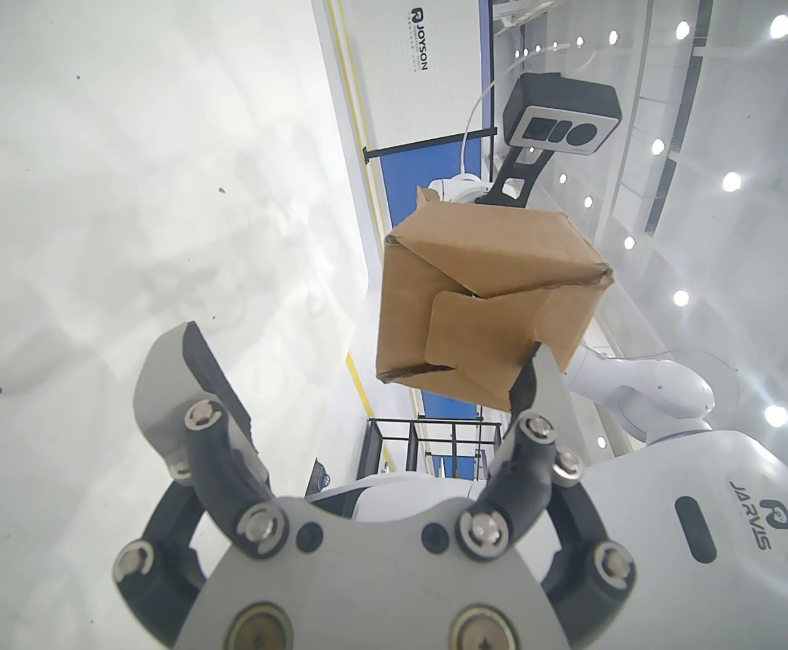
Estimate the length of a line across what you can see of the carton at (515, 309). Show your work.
True size ≈ 8.1 cm
Edges: (382, 289), (591, 321)
Apparent size = √((591 - 382)² + (321 - 289)²) = 211 px
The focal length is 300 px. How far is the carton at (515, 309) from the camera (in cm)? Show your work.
Distance = focal length · true size / apparent size = 300 · 8.1 / 211 = 11.5 cm
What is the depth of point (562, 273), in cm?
10.2
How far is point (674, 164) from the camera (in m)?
3.689
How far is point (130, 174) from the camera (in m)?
0.164
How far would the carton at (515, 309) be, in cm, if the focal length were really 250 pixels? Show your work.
Distance = focal length · true size / apparent size = 250 · 8.1 / 211 = 9.6 cm
